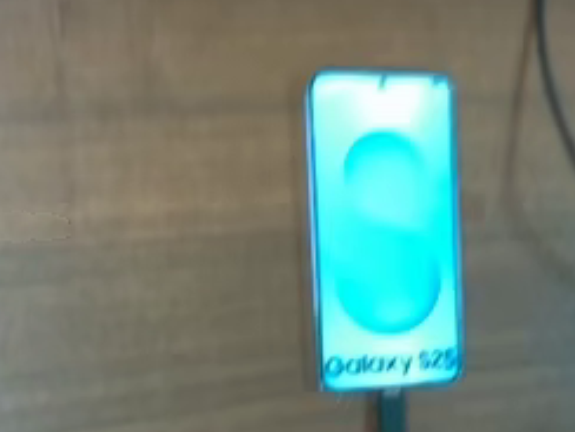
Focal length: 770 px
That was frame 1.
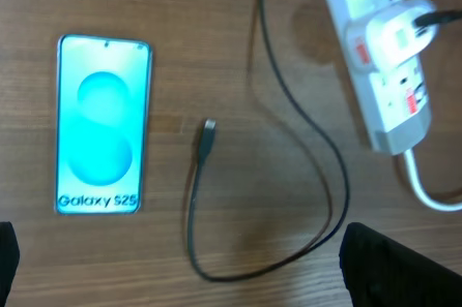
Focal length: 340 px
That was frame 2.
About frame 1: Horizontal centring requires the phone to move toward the left.
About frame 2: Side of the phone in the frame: left.
